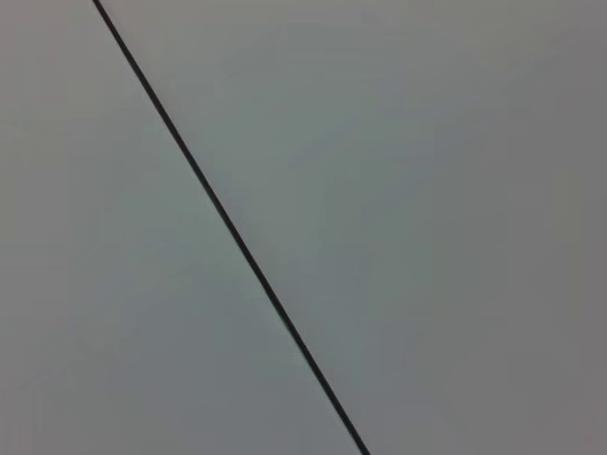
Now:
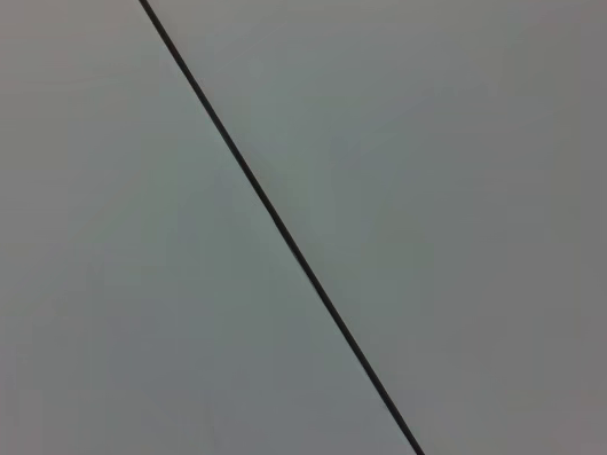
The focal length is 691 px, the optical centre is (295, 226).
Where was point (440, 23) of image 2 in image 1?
[427, 96]
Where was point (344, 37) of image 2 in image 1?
[333, 108]
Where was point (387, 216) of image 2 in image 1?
[376, 284]
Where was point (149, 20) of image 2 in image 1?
[143, 89]
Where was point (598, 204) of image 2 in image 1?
[584, 275]
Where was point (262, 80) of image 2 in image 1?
[253, 149]
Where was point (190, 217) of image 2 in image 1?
[180, 283]
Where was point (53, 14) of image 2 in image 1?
[49, 82]
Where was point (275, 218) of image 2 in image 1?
[264, 285]
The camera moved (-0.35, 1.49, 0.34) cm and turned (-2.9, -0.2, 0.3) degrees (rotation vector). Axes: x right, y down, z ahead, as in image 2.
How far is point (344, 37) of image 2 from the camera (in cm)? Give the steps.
In image 1: (333, 108)
Lens distortion: small
Corrected for the turn = (333, 108) rotated by (2.9, 0.2, -0.3) degrees = (335, 71)
Parallax in y = 71 - 37 = 34 px
Pixels from centre = 71 - 226 = -155 px
Depth = (focal length × move down - pixels from centre × move ahead) / parallax = (691 × 1.49 - (-155) × 0.34) / 34 = (1029.59 - (-52.7)) / 34 = 1082.29 / 34 = 31.8 cm
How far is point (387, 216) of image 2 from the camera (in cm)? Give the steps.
In image 1: (376, 284)
Lens distortion: small
Corrected for the turn = (376, 284) rotated by (2.9, 0.2, -0.3) degrees = (378, 248)
Parallax in y = 248 - 216 = 32 px
Pixels from centre = 248 - 226 = 22 px
Depth = (focal length × move down - pixels from centre × move ahead) / parallax = (691 × 1.49 - 22 × 0.34) / 32 = (1029.59 - 7.48) / 32 = 1022.11 / 32 = 31.9 cm
